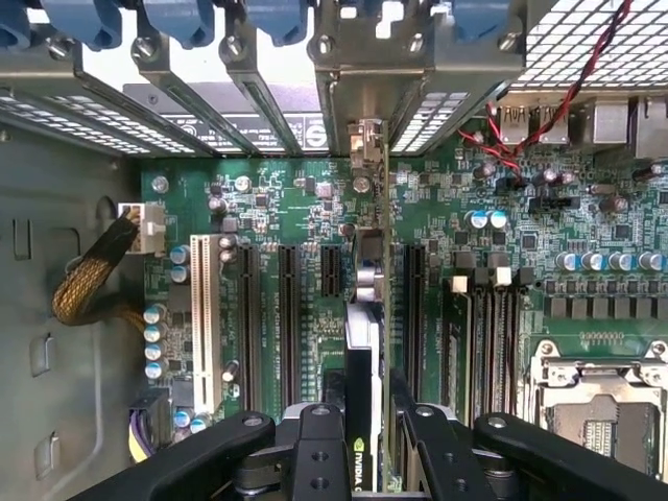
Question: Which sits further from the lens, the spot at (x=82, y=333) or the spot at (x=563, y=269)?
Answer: Given the spot at (x=563, y=269) and the spot at (x=82, y=333), the farther one from the lens is the spot at (x=563, y=269).

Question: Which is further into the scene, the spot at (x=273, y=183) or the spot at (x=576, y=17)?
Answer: Of the spot at (x=273, y=183) and the spot at (x=576, y=17), the more remote from the camera is the spot at (x=273, y=183).

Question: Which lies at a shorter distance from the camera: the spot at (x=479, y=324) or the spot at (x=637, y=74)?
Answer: Comparing how far the spot at (x=479, y=324) and the spot at (x=637, y=74) are from the camera, the nearer is the spot at (x=637, y=74).

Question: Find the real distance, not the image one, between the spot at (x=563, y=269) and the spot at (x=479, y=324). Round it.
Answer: Measured point to point, the spot at (x=563, y=269) and the spot at (x=479, y=324) are 2 inches apart.

